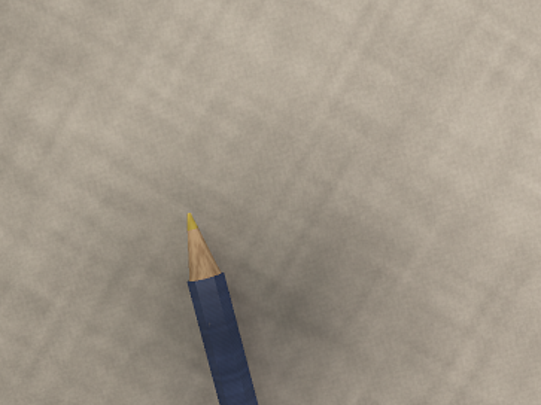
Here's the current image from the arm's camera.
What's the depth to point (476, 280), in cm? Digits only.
18.8
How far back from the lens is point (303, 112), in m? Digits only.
0.186
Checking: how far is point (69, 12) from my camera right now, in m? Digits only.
0.183
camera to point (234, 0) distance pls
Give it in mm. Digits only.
185
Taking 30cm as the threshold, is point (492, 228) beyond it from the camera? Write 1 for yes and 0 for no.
0
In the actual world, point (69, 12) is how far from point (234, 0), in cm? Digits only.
4.5
